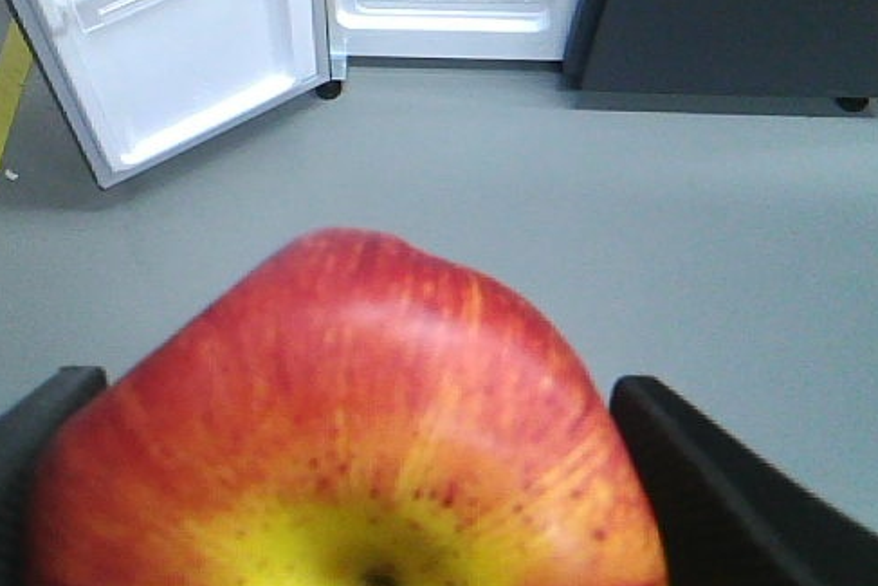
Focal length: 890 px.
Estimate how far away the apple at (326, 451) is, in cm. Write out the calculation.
Physical size ~ 6.1 cm
Edge pixels: (51, 451), (626, 451)
Apparent size = 626 - 51 = 575 px
Depth = focal length * physical size / apparent size = 890 * 6.1 / 575 = 9.4 cm
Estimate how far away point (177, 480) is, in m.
0.088
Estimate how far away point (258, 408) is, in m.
0.090
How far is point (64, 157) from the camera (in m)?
1.341
